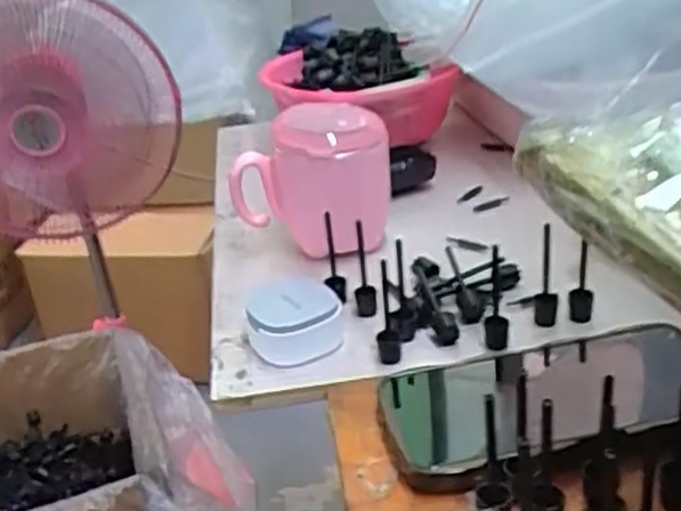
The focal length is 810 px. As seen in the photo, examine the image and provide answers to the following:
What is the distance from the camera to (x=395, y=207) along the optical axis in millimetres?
633

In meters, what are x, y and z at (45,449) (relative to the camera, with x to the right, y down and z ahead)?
(-0.365, 0.240, 0.990)

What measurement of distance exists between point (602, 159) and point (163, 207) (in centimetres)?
146.7

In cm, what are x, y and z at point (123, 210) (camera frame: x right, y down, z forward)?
(-33.5, -7.0, 124.3)

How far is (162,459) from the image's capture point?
0.811 m

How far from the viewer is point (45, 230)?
1039 mm

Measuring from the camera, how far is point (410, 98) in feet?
2.215

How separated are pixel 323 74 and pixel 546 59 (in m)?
0.236

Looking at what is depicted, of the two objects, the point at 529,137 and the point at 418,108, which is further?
the point at 418,108

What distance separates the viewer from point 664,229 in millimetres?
259

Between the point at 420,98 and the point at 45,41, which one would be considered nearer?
the point at 420,98

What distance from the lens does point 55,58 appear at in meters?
0.975

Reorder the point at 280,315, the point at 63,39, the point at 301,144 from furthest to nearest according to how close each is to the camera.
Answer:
the point at 63,39, the point at 301,144, the point at 280,315

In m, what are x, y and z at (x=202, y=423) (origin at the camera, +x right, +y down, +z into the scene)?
(-0.177, 0.215, 1.031)

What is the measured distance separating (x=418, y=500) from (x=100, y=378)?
2.466 ft

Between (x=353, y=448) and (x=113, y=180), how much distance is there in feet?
2.829

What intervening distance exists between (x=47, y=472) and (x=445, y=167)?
60.7 centimetres

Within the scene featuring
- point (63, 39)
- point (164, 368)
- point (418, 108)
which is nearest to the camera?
point (418, 108)

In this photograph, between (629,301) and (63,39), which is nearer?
(629,301)

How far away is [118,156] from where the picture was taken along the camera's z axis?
3.653ft

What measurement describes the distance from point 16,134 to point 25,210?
0.108 meters

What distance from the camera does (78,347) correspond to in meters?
1.016

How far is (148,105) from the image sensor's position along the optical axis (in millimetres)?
1044
